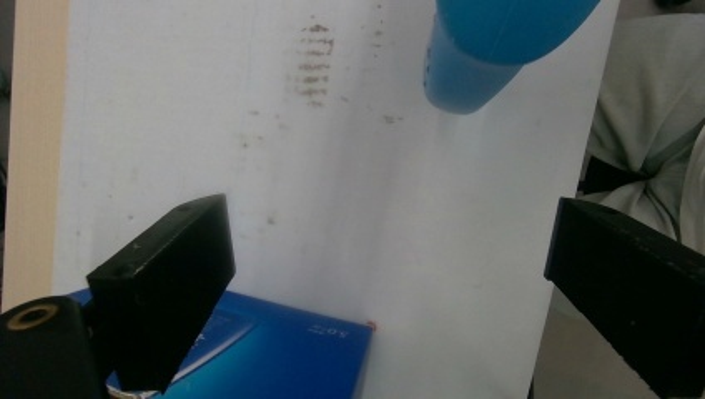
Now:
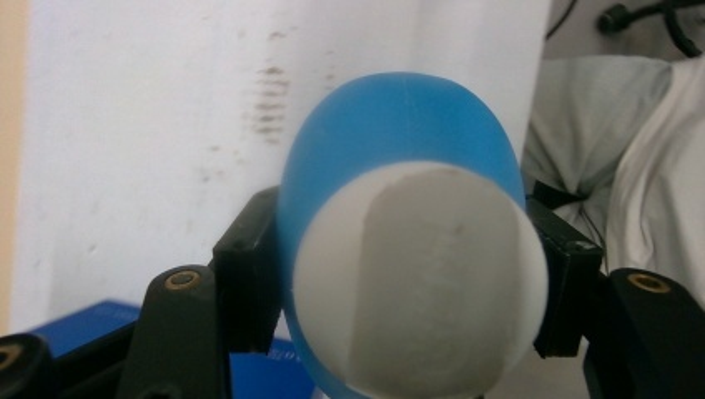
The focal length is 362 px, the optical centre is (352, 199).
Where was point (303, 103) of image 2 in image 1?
[349, 62]
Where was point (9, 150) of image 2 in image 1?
[52, 118]
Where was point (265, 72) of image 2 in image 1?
[308, 30]
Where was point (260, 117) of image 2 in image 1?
[303, 78]
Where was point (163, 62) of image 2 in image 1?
[203, 23]
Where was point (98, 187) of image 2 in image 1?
[137, 154]
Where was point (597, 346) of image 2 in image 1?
on the gripper
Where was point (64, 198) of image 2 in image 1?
[103, 166]
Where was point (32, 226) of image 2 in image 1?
[73, 195]
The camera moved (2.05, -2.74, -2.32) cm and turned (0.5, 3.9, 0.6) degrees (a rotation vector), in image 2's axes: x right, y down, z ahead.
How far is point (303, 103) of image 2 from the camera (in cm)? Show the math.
Match in image 1: (349, 62)
Lens distortion: small
With the camera's turn undone = (349, 62) rotated by (-0.5, -3.9, -0.6) degrees = (323, 65)
Disparity in y = 65 - 103 = -38 px
Pixels from centre = 65 - 199 = -134 px
Depth = (focal length · move down - pixels from centre · move ahead) / disparity = (362 · (-2.74) - (-134) · (-2.32)) / (-38) = (-991.88 - 310.88) / (-38) = -1302.76 / (-38) = 34.3 cm
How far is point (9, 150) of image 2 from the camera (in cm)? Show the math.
Match in image 1: (52, 118)
Lens distortion: small
With the camera's turn undone = (52, 118) rotated by (-0.5, -3.9, -0.6) degrees = (8, 120)
Disparity in y = 120 - 150 = -30 px
Pixels from centre = 120 - 199 = -79 px
Depth = (focal length · move down - pixels from centre · move ahead) / disparity = (362 · (-2.74) - (-79) · (-2.32)) / (-30) = (-991.88 - 183.28) / (-30) = -1175.16 / (-30) = 39.2 cm
